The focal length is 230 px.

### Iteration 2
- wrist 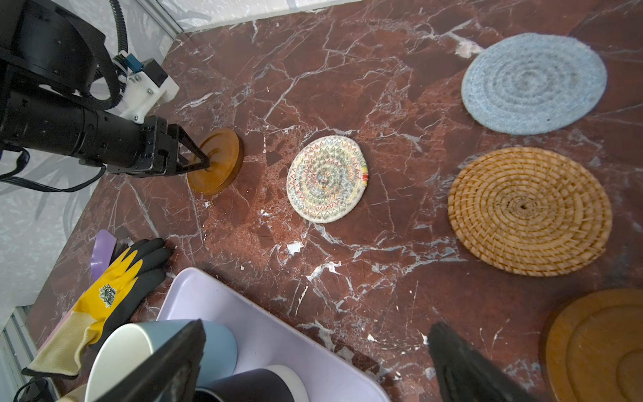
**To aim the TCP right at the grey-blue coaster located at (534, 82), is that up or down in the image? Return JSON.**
{"result": "up"}

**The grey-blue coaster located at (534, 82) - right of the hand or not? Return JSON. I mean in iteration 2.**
{"result": true}


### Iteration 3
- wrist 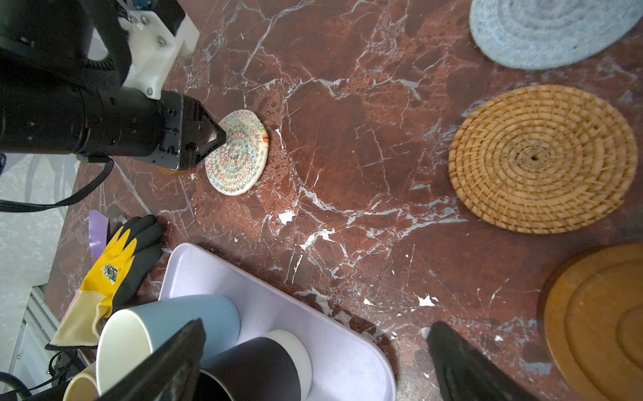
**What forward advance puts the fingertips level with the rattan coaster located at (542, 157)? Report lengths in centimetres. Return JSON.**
{"result_cm": 10.0}


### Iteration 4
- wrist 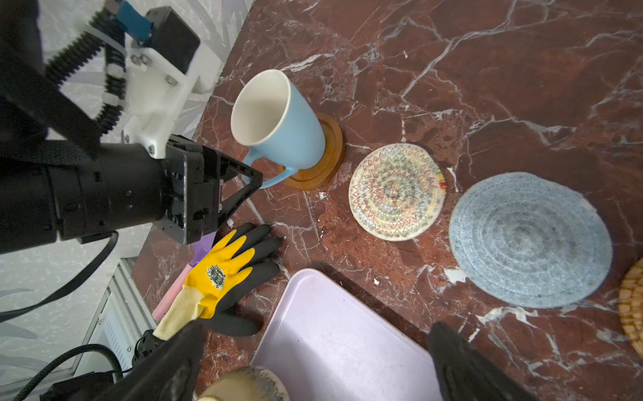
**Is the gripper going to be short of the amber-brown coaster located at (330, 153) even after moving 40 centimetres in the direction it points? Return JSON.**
{"result": false}

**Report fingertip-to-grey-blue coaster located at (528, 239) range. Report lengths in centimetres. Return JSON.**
{"result_cm": 21.3}


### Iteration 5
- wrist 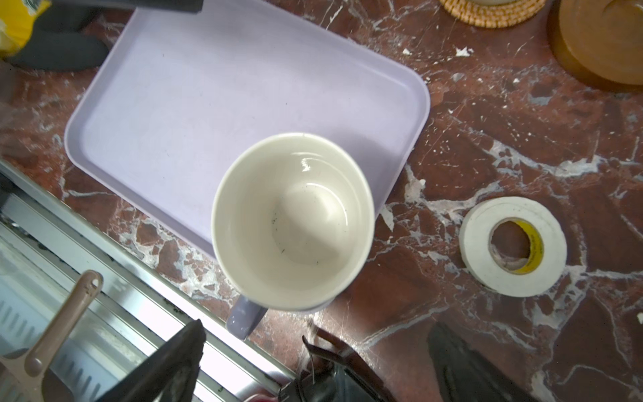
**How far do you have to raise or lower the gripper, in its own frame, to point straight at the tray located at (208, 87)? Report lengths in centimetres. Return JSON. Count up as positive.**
{"up_cm": 8.1}


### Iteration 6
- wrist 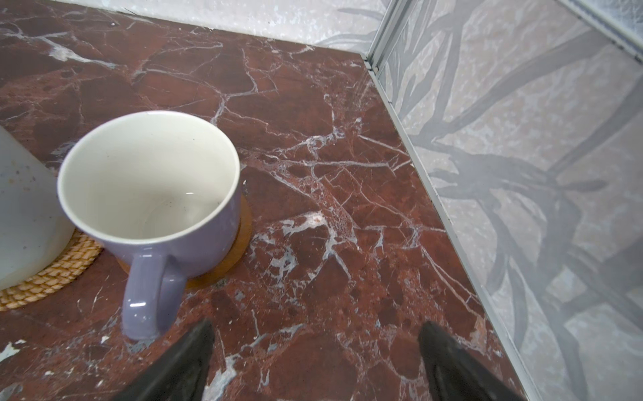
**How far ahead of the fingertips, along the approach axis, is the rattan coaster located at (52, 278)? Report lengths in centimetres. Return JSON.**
{"result_cm": 6.5}

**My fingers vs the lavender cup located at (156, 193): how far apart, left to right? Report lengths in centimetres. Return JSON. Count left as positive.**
{"left_cm": 12.7}


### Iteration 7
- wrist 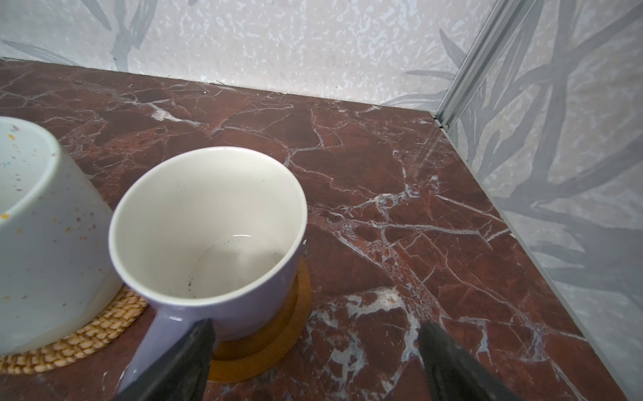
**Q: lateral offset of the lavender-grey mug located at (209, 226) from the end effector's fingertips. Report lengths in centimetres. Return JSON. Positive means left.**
{"left_cm": 6.5}

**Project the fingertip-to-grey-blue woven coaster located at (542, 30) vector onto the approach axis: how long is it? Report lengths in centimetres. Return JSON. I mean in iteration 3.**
{"result_cm": 15.0}

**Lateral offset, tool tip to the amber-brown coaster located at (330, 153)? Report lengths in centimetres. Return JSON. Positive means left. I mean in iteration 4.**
{"left_cm": -2.8}

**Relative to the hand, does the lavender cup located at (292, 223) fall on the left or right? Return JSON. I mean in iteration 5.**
{"result": "left"}

